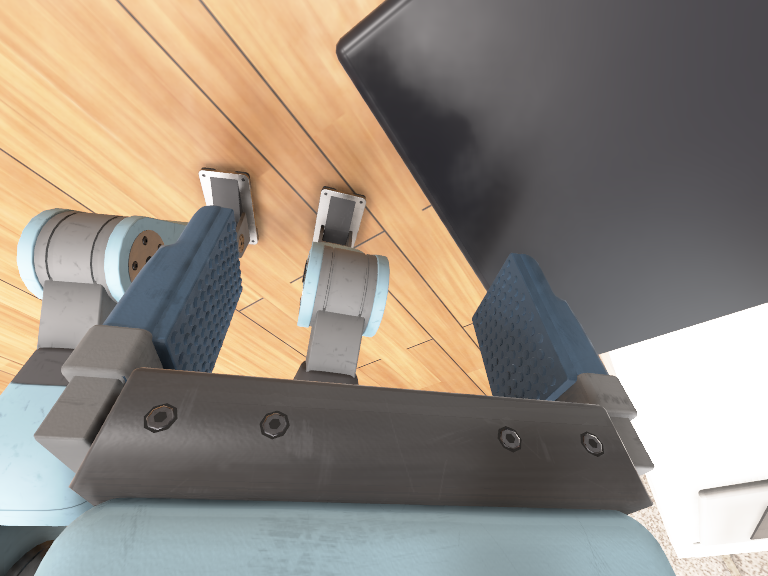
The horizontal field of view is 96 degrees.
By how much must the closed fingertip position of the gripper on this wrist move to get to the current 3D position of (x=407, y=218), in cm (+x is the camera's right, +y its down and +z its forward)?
(7.4, -19.9, 89.6)

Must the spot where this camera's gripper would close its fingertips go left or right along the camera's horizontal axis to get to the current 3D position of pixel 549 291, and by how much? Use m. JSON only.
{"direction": "right", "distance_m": 0.058}

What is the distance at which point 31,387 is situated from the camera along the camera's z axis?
403 millimetres

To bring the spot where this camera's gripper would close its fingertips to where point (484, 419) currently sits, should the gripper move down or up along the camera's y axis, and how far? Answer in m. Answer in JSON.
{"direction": "down", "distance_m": 0.032}

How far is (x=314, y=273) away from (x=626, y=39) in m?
0.407

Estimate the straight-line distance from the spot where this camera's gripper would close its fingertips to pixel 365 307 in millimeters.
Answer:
359

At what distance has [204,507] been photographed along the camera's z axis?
5.0cm

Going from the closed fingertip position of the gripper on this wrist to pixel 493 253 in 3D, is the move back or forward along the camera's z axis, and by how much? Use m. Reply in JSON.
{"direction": "forward", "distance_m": 0.027}

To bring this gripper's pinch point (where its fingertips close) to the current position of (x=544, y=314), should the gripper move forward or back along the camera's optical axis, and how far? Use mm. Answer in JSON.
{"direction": "back", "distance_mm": 26}

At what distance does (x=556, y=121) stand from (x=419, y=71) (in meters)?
0.050

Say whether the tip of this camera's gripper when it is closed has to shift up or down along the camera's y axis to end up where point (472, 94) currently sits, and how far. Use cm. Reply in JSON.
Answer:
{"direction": "up", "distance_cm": 5.6}

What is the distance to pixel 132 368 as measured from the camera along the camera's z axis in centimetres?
6.7

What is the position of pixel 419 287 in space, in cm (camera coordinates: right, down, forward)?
(12.6, -0.2, 123.1)

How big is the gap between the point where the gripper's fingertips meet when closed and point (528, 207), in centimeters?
6.9

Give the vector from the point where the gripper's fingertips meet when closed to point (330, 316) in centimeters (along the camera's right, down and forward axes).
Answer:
(-7.0, 4.6, 35.3)

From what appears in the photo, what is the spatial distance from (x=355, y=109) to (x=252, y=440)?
2.873 feet

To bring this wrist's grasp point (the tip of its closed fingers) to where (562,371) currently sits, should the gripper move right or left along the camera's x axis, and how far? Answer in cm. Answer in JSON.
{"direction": "right", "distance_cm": 5.2}

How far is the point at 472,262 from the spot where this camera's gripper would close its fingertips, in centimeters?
5.6

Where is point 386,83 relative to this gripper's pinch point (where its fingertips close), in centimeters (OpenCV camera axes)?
(0.6, -5.8, -2.3)

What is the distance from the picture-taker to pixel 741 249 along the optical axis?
15.9 centimetres
